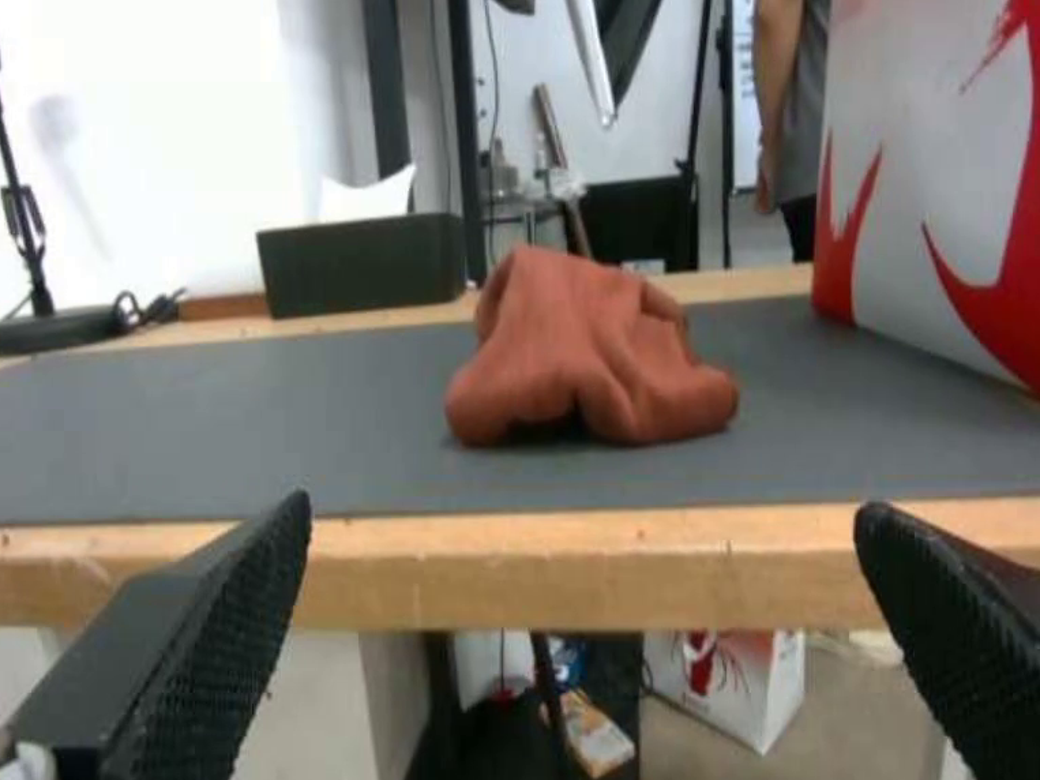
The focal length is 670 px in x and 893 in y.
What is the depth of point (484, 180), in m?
1.909
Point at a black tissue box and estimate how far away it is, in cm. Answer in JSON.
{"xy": [360, 265], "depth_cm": 81.2}
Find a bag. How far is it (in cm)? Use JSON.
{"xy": [997, 197], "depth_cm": 29.5}
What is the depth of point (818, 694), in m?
1.462
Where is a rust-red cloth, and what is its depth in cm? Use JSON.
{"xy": [584, 337], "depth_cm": 30.1}
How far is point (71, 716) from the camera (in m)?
0.070
